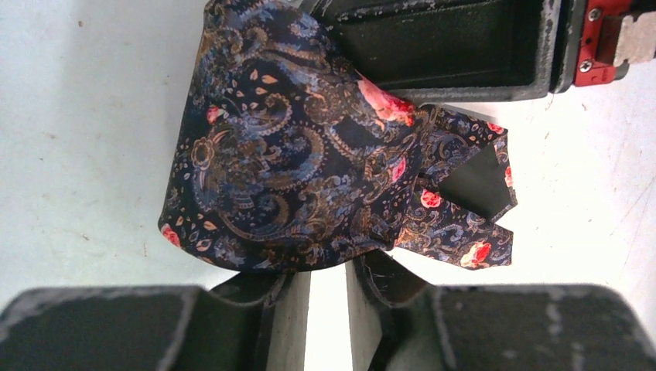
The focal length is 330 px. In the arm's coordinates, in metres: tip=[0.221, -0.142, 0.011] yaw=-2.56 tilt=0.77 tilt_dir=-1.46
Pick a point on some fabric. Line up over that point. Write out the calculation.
Fabric: at (306, 150)
Spot straight below the gripper: (319, 221)
Offset right in the image ≈ -0.028 m
Offset up in the image ≈ 0.041 m
Image right, in the arm's axes = (cos(yaw), sin(yaw)) = (cos(-2.56), sin(-2.56)) = (-0.836, -0.549)
Image up, in the arm's axes = (-sin(yaw), cos(yaw)) = (0.549, -0.836)
Move = offset right × image right + offset up × image up = -0.028 × (-0.836, -0.549) + 0.041 × (0.549, -0.836) = (0.046, -0.019) m
Goal = tip + move = (0.221, -0.142) + (0.046, -0.019) = (0.267, -0.161) m
Length of the move = √(0.046² + (-0.019)²) = 0.050 m
Lined up to begin with (within 0.02 m)? 0.050 ≥ 0.02, so no
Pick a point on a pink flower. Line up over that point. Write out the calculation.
Pink flower: at (394, 110)
Spot straight below the gripper: (319, 221)
Offset right in the image ≈ -0.003 m
Offset up in the image ≈ 0.051 m
Image right, in the arm's axes = (cos(yaw), sin(yaw)) = (cos(-2.56), sin(-2.56)) = (-0.836, -0.549)
Image up, in the arm's axes = (-sin(yaw), cos(yaw)) = (0.549, -0.836)
Move = offset right × image right + offset up × image up = -0.003 × (-0.836, -0.549) + 0.051 × (0.549, -0.836) = (0.031, -0.041) m
Goal = tip + move = (0.221, -0.142) + (0.031, -0.041) = (0.252, -0.183) m
Length of the move = √(0.031² + (-0.041)²) = 0.051 m
Lined up to begin with (within 0.02 m)? 0.051 ≥ 0.02, so no
